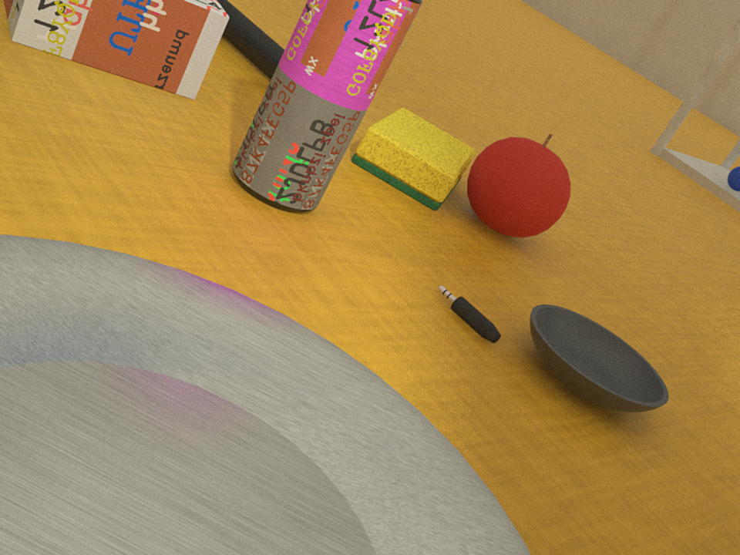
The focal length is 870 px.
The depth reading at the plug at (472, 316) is 18.1 inches.
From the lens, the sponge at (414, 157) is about 23.3 inches away.
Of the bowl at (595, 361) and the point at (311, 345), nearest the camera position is the point at (311, 345).
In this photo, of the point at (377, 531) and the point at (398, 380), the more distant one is the point at (398, 380).
